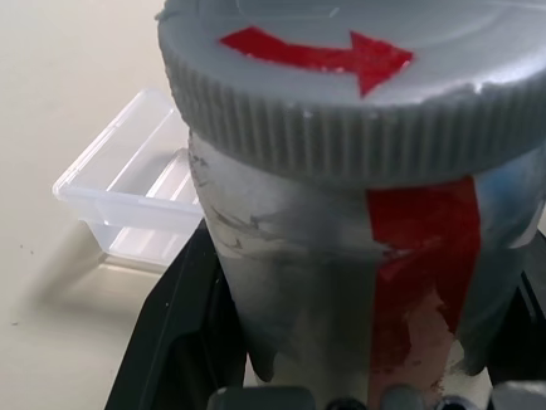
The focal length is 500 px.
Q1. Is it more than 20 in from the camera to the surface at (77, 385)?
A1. Nope

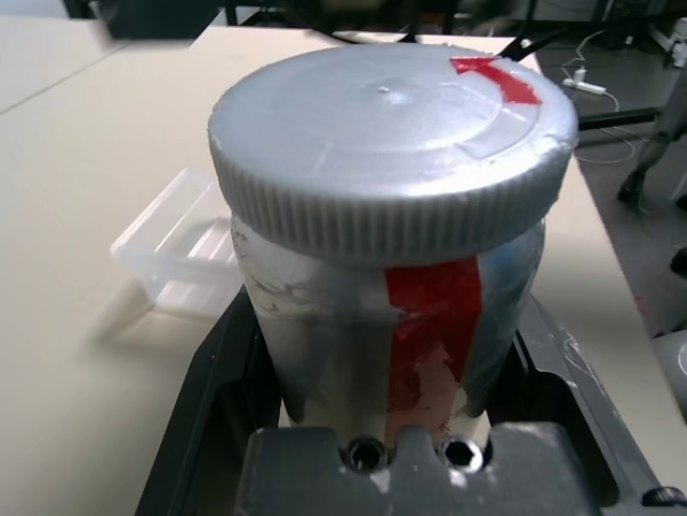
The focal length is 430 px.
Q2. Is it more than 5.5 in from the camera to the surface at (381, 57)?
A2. Nope

